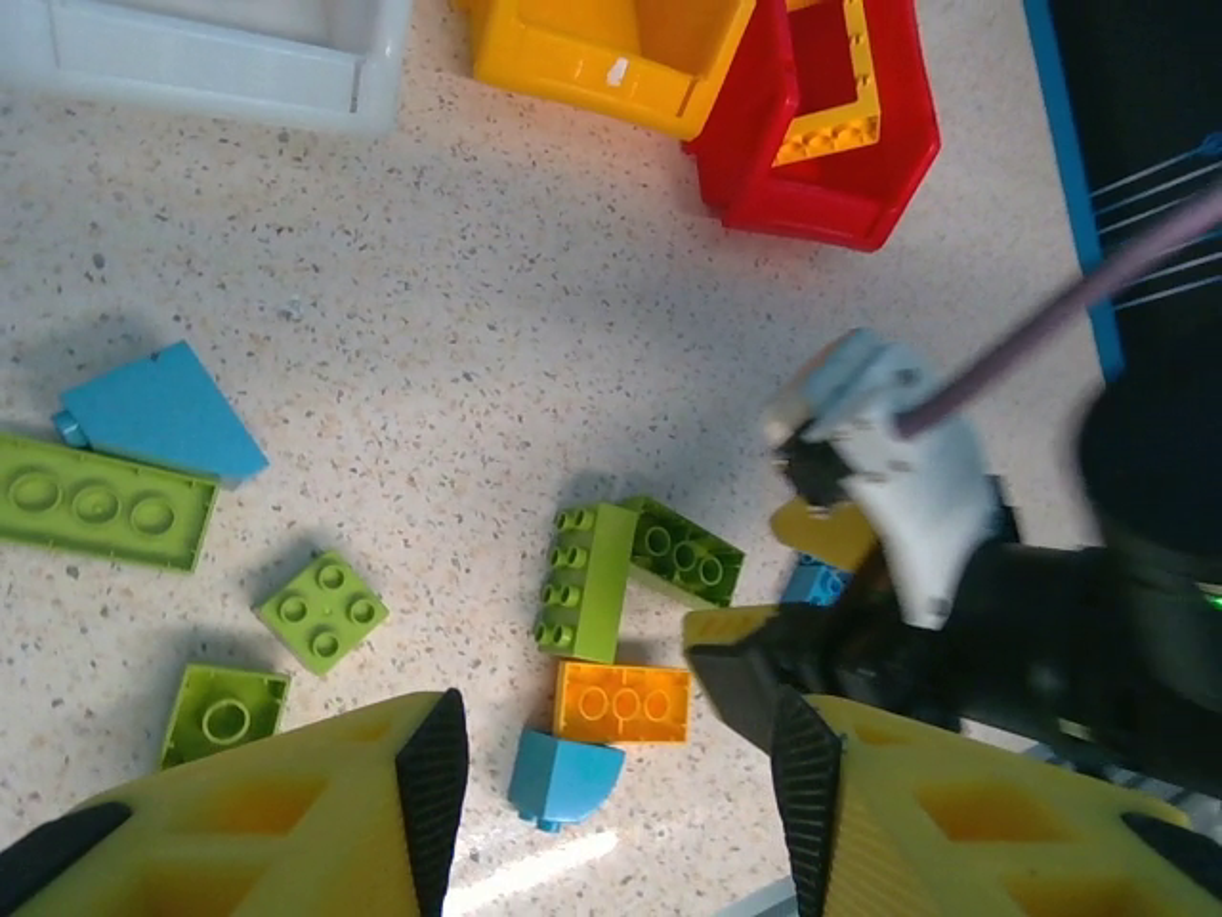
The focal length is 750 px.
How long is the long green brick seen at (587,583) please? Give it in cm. I'd guess 6.1 centimetres.
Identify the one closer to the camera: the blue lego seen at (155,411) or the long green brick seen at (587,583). That's the blue lego.
